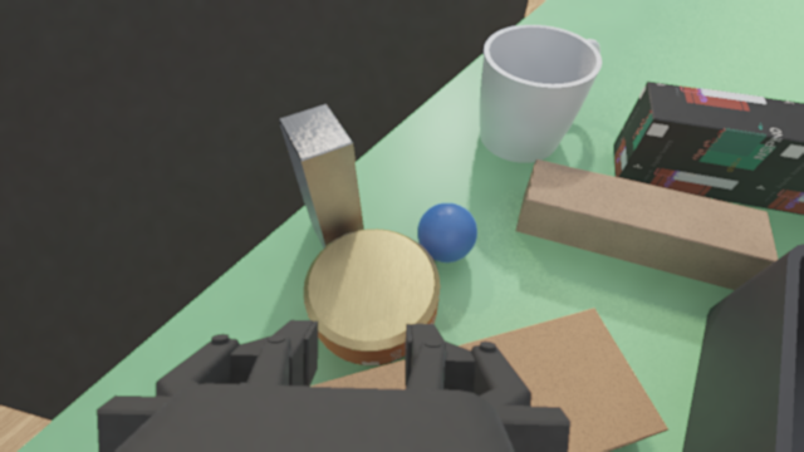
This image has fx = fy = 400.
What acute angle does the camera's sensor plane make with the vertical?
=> 53 deg
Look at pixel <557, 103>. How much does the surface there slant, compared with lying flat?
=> 88 deg
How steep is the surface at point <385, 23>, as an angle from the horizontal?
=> 90 deg
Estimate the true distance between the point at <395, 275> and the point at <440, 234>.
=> 1.7 inches
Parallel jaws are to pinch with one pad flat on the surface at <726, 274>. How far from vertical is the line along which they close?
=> 90 deg
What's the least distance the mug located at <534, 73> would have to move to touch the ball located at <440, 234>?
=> 3.4 inches
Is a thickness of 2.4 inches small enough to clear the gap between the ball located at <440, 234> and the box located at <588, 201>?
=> no
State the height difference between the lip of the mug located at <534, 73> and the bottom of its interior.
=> 2.9 inches
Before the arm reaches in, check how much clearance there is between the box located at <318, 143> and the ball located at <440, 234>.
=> 1.5 inches
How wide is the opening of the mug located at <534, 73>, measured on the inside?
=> 3.2 inches
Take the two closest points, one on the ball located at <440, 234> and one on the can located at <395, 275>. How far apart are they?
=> 0.2 inches
